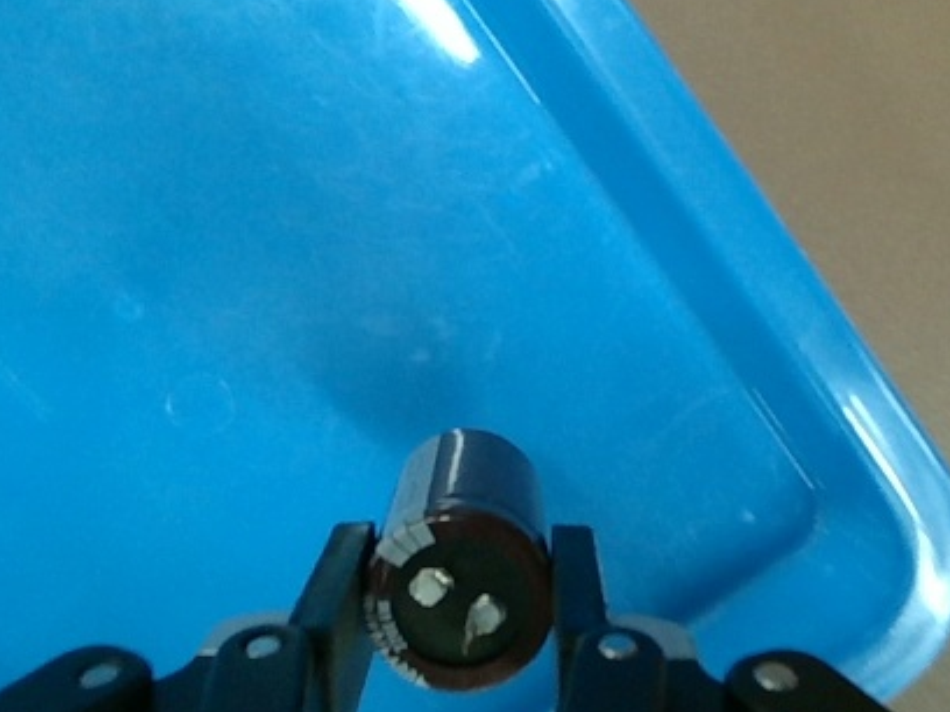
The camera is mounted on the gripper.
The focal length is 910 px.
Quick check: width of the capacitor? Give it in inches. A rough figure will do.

Approx. 1 inch.

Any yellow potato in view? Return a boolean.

False

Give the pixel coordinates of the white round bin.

I can't answer that: there isn't a white round bin in the photo.

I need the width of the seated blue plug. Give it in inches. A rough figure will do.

I don't see any seated blue plug in this image.

